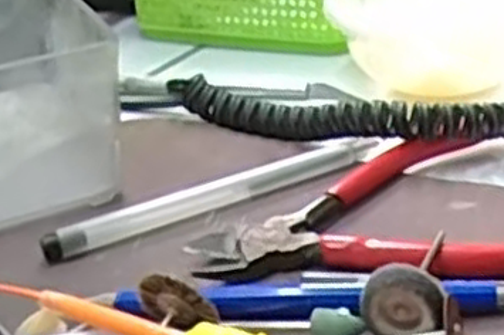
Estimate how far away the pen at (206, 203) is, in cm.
32.2
